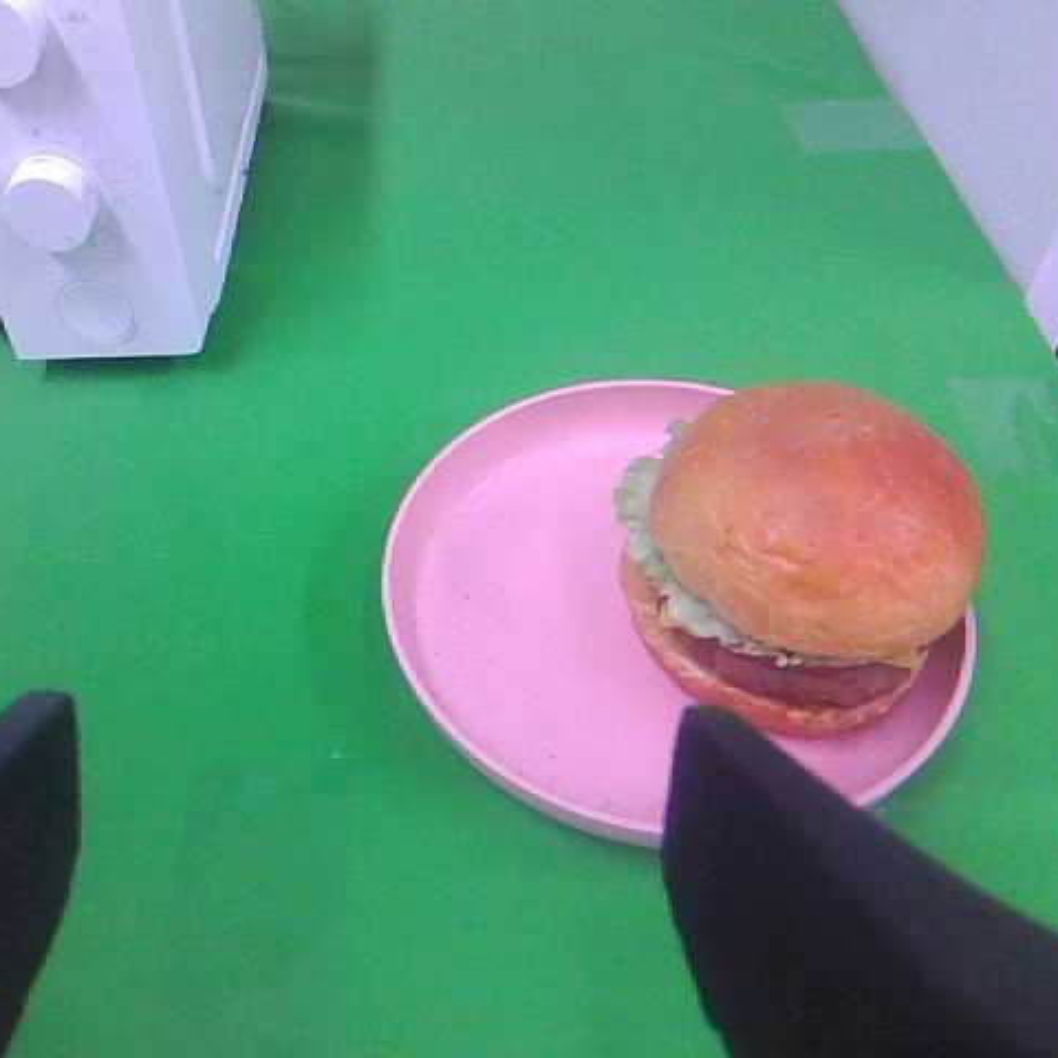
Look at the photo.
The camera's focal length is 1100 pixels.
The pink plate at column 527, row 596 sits 43 centimetres from the camera.
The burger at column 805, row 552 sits 33 centimetres from the camera.
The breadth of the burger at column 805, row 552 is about 12 centimetres.
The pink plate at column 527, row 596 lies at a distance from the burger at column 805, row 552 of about 12 centimetres.
